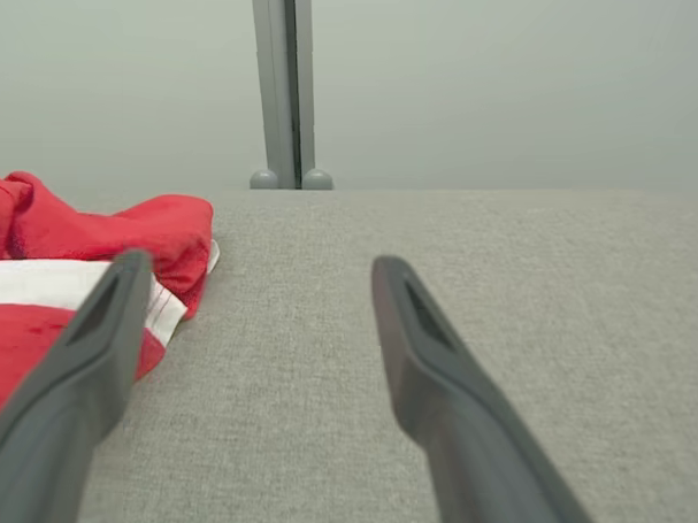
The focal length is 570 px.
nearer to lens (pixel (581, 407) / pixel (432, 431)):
Pixel (432, 431)
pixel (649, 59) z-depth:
0.618 meters
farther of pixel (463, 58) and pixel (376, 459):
Pixel (463, 58)
